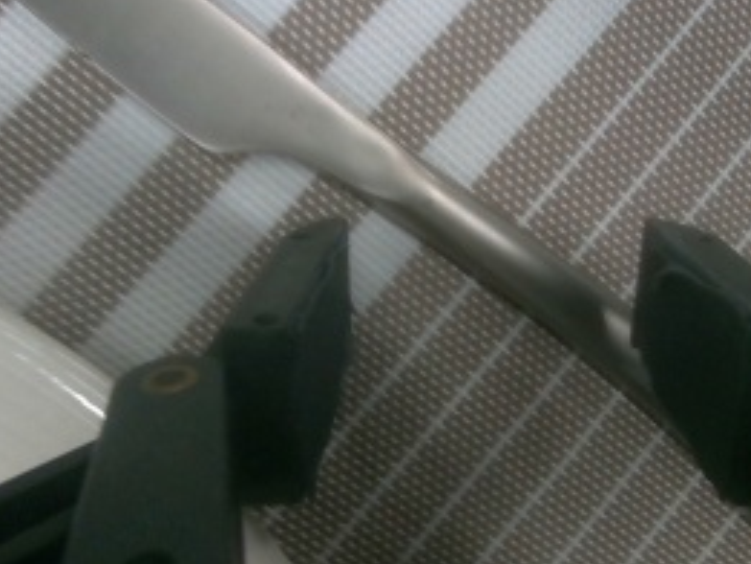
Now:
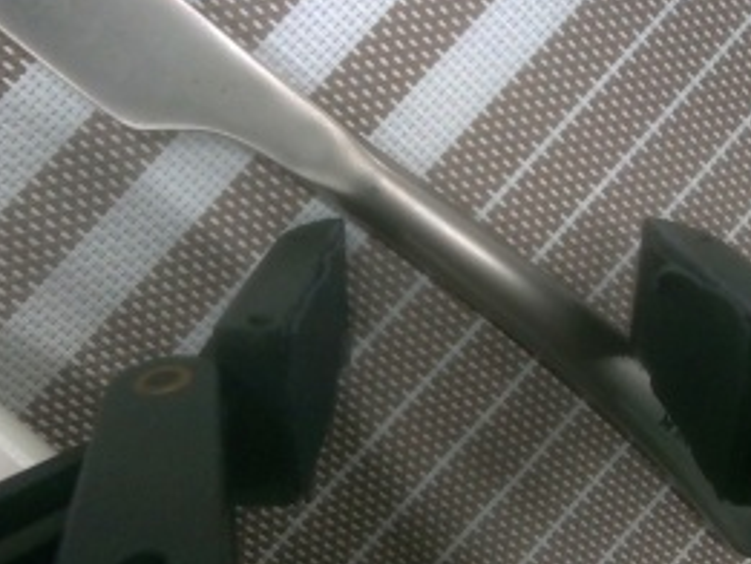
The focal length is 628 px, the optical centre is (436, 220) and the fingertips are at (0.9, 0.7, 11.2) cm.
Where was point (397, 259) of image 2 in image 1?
[447, 264]
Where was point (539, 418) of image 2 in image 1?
[580, 409]
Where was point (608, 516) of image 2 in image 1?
[647, 501]
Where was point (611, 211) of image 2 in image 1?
[639, 216]
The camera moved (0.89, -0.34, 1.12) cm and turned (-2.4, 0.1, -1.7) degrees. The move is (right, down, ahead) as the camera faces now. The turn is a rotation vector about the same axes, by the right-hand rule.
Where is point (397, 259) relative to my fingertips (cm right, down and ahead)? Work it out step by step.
In image 1: (447, 264)
Lens distortion: small
Corrected for the turn = (447, 264) rotated by (2.4, -0.1, 1.7) degrees = (445, 238)
Disparity in x = 445 − 397 = 48 px
Pixels from centre = 445 − 436 = 9 px
Depth = (focal length × move right − pixels from centre × move ahead) / disparity = (628 × 0.89 − 9 × 1.12) / 48 = (558.92 − 10.08) / 48 = 548.84 / 48 = 11.4 cm
Right of the camera = (x − centre x) × depth / focal length = (397 − 436) × 11.4 / 628 = -0.7 cm
Down from the camera = (y − centre y) × depth / focal length = (259 − 220) × 11.4 / 628 = 0.7 cm
From the fingertips = (right, down, depth) − fingertips = (-0.7, 0.7, 11.4) − (0.9, 0.7, 11.2) = (-1.6, 0.0, 0.2) cm
Between the fingers? yes
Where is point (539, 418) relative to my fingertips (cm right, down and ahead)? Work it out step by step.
In image 1: (580, 409)
Lens distortion: small
Corrected for the turn = (580, 409) rotated by (2.4, -0.1, 1.7) degrees = (572, 385)
Disparity in x = 572 − 539 = 33 px
Pixels from centre = 572 − 436 = 136 px
Depth = (focal length × move right − pixels from centre × move ahead) / disparity = (628 × 0.89 − 136 × 1.12) / 33 = (558.92 − 152.32) / 33 = 406.6 / 33 = 12.3 cm
Right of the camera = (x − centre x) × depth / focal length = (539 − 436) × 12.3 / 628 = 2.0 cm
Down from the camera = (y − centre y) × depth / focal length = (418 − 220) × 12.3 / 628 = 3.9 cm
From the fingertips = (right, down, depth) − fingertips = (2.0, 3.9, 12.3) − (0.9, 0.7, 11.2) = (1.1, 3.2, 1.1) cm
Between the fingers? no
